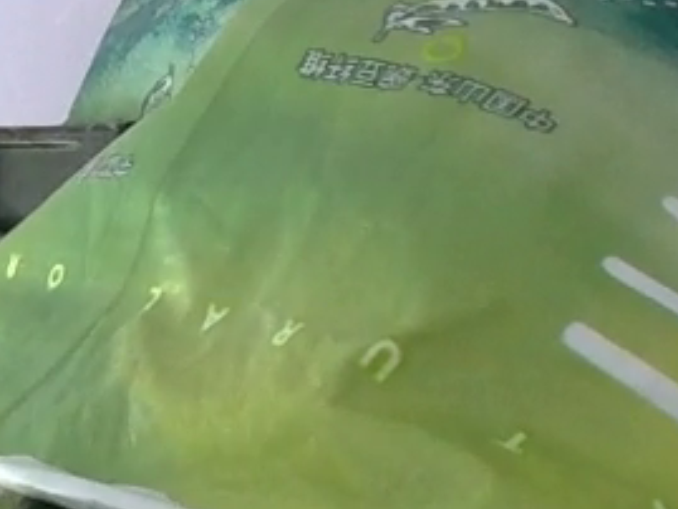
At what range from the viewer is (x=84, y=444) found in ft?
0.337

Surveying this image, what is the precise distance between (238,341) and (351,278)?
13 millimetres

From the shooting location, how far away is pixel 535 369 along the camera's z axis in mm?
107

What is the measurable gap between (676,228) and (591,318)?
0.67 inches

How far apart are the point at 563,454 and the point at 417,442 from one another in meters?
0.014

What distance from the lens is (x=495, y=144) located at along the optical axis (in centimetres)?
12.4

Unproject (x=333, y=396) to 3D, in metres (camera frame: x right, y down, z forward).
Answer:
(-0.001, 0.014, 0.103)

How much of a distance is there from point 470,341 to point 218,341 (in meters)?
0.025

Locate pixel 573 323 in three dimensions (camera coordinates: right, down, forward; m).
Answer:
(0.023, 0.007, 0.111)

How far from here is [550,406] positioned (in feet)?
0.342

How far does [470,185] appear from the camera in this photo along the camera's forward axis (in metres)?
0.120

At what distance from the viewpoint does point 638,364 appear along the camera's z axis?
109 millimetres

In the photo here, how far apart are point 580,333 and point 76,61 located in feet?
2.198

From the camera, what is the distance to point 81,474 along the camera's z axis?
100mm

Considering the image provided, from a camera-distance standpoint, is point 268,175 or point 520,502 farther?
point 268,175

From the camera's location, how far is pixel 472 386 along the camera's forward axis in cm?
10.4

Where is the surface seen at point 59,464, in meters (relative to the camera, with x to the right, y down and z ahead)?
(-0.027, 0.020, 0.102)

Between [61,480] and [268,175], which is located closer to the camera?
[61,480]

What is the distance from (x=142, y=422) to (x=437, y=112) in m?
0.050

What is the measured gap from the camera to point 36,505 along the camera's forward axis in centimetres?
10.4
